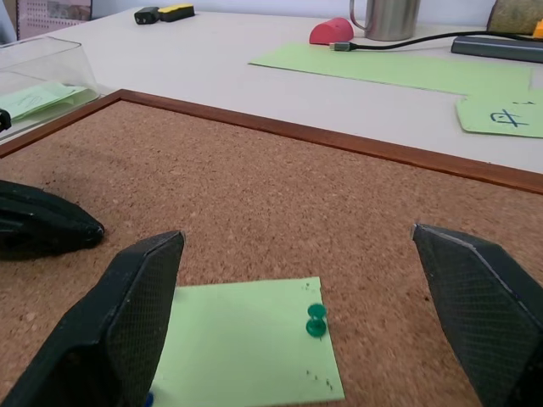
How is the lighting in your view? Fairly even and soft
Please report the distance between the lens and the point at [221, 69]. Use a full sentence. In this image, the depth of the point at [221, 69] is roughly 40.1 centimetres.
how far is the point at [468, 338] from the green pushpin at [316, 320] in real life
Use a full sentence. As the crow flies, the green pushpin at [316, 320] to the point at [468, 338] is 5.8 centimetres.
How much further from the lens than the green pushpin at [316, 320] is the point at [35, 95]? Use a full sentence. The point at [35, 95] sits deeper in the scene than the green pushpin at [316, 320], by 19.9 centimetres.
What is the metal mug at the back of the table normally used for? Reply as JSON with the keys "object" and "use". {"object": "metal mug", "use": "holding drinks"}
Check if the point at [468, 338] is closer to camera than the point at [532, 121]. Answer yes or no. Yes.
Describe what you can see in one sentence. A wood-framed cork board lies on a white table with a light green paper on it between my dark gripper fingers, while more green paper, a metal mug, a cable and other small items sit behind it.
